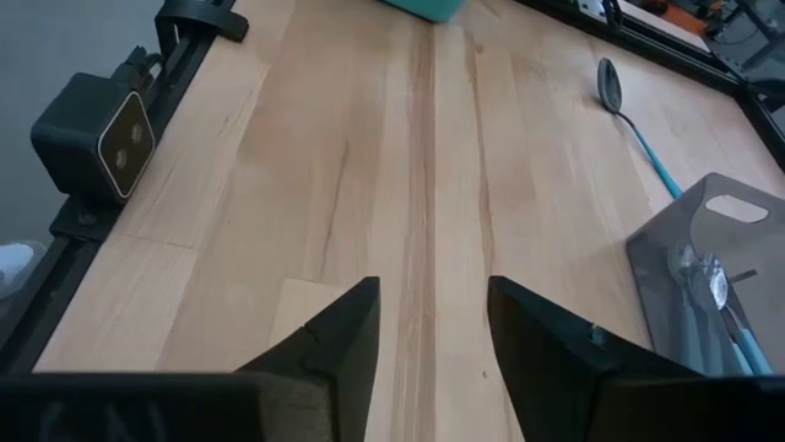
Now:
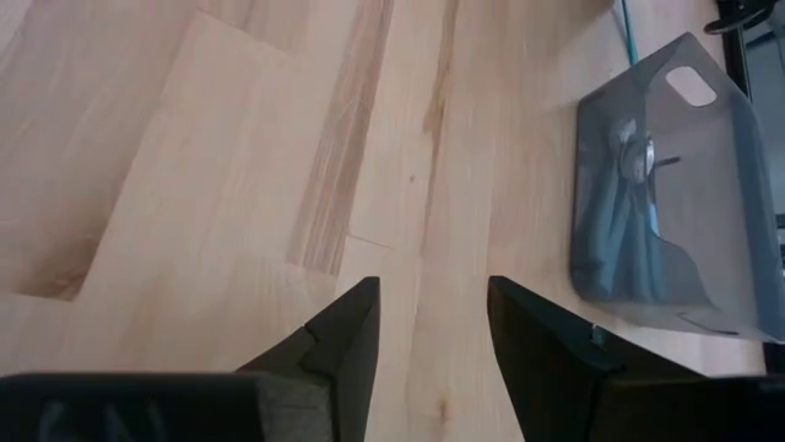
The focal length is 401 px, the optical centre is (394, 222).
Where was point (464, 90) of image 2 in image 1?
[513, 269]
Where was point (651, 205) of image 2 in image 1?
[745, 331]
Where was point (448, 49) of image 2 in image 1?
[490, 237]
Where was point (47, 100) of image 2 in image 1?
hidden
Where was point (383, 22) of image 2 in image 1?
[429, 233]
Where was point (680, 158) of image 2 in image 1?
[755, 271]
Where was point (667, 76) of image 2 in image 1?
[707, 205]
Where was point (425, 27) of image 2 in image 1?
[465, 224]
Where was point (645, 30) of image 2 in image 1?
[670, 148]
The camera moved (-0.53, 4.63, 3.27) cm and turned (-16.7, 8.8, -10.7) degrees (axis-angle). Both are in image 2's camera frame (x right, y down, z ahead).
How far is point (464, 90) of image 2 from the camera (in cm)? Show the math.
Same point in image 1: (513, 269)
Lens distortion: small
Without the rotation = (513, 269) rotated by (16.7, -8.8, 10.7) degrees = (449, 167)
Disparity in y = 167 − 90 = 77 px
Pixels from centre = 167 − 222 = -55 px
Depth = (focal length × move down − pixels from centre × move ahead) ÷ disparity = (401 × 4.63 − (-55) × 3.27) ÷ 77 = (1856.63 − (-179.85)) ÷ 77 = 2036.48 ÷ 77 = 26.4 cm
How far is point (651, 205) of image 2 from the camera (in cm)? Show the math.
Same point in image 1: (745, 331)
Lens distortion: small
Without the rotation = (745, 331) rotated by (16.7, -8.8, 10.7) degrees = (623, 255)
Disparity in y = 255 − 205 = 50 px
Pixels from centre = 255 − 222 = 33 px
Depth = (focal length × move down − pixels from centre × move ahead) ÷ disparity = (401 × 4.63 − 33 × 3.27) ÷ 50 = (1856.63 − 107.91) ÷ 50 = 1748.72 ÷ 50 = 35.0 cm
